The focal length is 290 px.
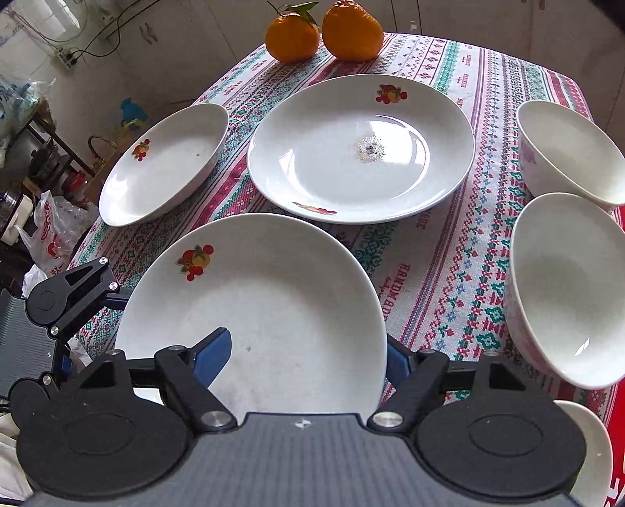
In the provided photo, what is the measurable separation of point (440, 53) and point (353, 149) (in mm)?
254

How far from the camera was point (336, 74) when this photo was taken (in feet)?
1.01

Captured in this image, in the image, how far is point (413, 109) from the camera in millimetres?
223

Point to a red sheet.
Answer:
(619, 429)

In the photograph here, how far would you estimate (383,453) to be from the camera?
46mm

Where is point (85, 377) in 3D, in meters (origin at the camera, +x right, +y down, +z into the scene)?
(-0.065, 0.033, 0.065)

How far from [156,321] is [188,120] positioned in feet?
0.83

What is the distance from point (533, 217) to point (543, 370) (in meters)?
0.08

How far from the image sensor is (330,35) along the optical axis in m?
0.28

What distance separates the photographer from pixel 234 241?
0.20 m

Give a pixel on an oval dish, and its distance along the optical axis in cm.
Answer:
(164, 164), 31.2 cm

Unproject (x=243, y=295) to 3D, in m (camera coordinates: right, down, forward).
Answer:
(-0.041, 0.019, 0.199)

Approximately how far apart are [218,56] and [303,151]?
129.4 centimetres

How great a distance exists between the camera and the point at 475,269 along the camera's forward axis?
0.540 ft

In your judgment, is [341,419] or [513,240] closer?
[341,419]

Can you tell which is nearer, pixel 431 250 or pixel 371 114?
pixel 431 250

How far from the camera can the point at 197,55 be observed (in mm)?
1097

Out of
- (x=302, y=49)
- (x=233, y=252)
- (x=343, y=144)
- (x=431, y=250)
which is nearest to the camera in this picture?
(x=431, y=250)

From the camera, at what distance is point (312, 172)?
0.768 ft
